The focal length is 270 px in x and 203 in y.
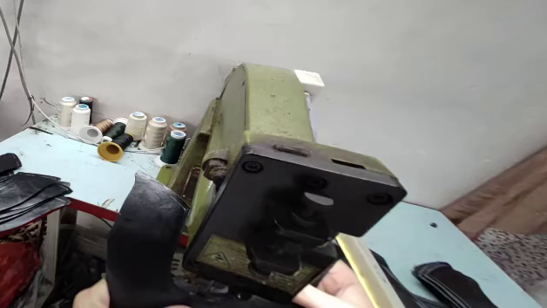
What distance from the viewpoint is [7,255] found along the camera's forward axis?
747 millimetres

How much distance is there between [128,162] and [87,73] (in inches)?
13.35

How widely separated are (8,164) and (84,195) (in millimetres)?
185

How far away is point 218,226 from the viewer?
20.3cm

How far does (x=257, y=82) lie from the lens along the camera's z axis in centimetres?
31.7

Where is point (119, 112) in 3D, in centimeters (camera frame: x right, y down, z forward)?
(-38.3, -13.0, 67.1)

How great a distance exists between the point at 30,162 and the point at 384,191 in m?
0.605

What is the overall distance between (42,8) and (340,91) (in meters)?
0.758

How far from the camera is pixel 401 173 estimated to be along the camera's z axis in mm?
885

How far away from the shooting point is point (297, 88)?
32.7 cm

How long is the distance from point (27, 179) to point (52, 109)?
400 millimetres

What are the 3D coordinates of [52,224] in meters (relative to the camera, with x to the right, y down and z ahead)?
(-0.570, 0.295, 0.668)

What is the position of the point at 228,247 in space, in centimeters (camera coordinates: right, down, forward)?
(-3.1, 8.3, 21.6)

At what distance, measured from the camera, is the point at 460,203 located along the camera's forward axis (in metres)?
0.952

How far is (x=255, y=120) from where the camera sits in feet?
0.847

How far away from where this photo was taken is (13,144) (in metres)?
0.485

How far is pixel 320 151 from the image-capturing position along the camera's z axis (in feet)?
0.616
